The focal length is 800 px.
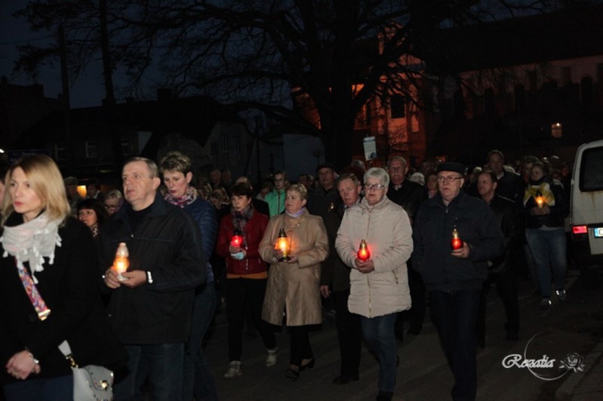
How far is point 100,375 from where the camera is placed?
4207 millimetres

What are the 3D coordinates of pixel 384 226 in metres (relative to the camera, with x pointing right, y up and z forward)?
(0.73, -0.23, 7.08)

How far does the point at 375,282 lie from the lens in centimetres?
703

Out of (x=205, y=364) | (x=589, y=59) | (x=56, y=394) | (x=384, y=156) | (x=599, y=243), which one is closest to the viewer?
(x=56, y=394)

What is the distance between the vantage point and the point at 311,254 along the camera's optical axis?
8.04m

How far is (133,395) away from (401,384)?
3281 millimetres

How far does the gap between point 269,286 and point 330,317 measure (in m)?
3.70

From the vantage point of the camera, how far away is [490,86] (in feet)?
78.8

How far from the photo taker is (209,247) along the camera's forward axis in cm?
635

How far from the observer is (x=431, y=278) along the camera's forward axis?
6.82 m

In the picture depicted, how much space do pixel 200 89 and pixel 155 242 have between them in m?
19.3

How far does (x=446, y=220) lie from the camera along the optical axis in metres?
6.83

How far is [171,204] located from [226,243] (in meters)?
3.23

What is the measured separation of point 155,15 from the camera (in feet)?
77.8

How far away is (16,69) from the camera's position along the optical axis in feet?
70.6

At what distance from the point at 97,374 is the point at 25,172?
112 centimetres

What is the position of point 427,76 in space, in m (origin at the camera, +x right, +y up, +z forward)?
(4.01, 3.95, 25.33)

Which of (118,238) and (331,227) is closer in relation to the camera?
(118,238)

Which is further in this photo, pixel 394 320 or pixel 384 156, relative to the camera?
pixel 384 156

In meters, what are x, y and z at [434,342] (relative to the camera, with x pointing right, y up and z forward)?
(1.61, -1.72, 9.65)

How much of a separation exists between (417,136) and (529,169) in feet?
198

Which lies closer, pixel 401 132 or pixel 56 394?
pixel 56 394

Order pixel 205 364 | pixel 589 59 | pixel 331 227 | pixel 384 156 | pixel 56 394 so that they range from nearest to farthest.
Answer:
pixel 56 394 < pixel 205 364 < pixel 331 227 < pixel 384 156 < pixel 589 59
